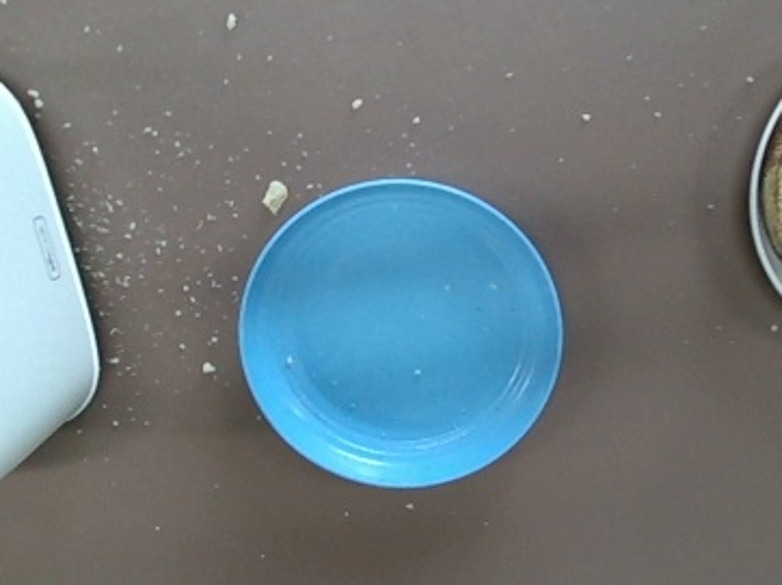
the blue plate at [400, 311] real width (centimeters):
19.8
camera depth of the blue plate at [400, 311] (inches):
20.8
